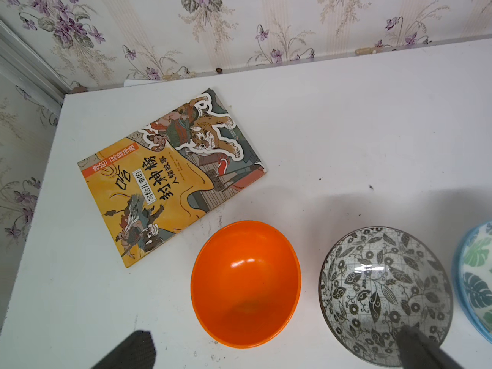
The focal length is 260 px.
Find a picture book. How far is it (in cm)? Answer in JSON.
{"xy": [160, 177], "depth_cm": 38.0}
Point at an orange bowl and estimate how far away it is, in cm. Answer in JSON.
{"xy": [246, 272], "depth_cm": 30.2}
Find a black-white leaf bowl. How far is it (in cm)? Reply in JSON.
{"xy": [383, 280], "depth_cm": 28.5}
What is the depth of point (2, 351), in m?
0.329
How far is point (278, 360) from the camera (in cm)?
29.4
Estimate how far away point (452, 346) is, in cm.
28.1
